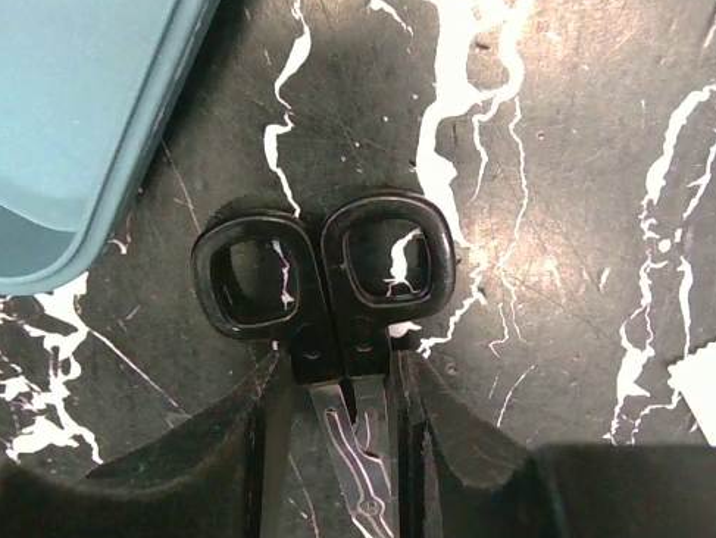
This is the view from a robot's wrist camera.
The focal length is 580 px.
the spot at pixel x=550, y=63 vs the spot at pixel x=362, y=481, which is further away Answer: The spot at pixel x=362, y=481
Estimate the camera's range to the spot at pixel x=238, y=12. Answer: 4.9 inches
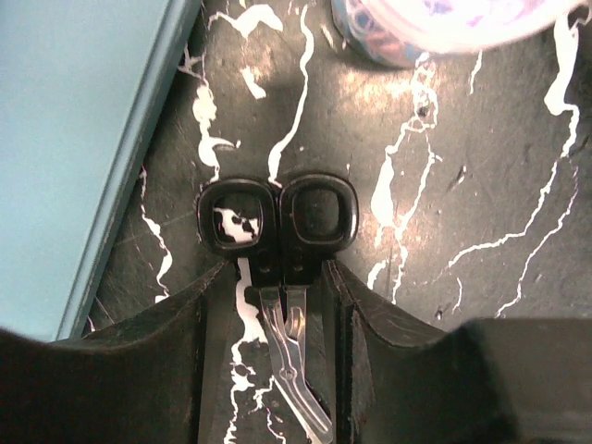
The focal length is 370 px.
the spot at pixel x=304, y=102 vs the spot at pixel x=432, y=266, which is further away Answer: The spot at pixel x=432, y=266
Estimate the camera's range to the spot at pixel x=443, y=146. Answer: 5.3 inches
